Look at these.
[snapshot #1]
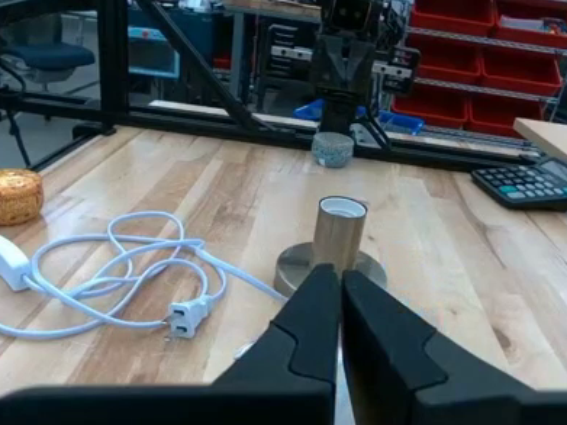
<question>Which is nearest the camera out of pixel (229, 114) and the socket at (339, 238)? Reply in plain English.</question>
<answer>Closer: the socket at (339, 238)</answer>
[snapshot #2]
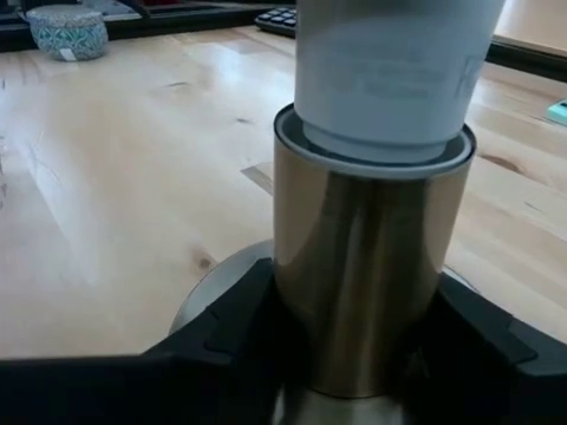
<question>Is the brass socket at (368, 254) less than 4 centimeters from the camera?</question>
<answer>no</answer>
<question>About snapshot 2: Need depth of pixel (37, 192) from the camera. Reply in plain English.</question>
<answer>About 20.0 centimeters.</answer>
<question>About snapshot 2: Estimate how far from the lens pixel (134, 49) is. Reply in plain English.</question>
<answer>About 40.7 centimeters from the camera.</answer>
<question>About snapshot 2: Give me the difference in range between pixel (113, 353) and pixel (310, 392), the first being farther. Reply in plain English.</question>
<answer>The gap is 3.8 centimeters.</answer>
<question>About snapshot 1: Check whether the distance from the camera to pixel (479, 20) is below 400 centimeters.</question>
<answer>yes</answer>
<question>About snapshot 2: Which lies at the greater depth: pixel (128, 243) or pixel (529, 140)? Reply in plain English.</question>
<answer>Pixel (529, 140), it's more distant.</answer>
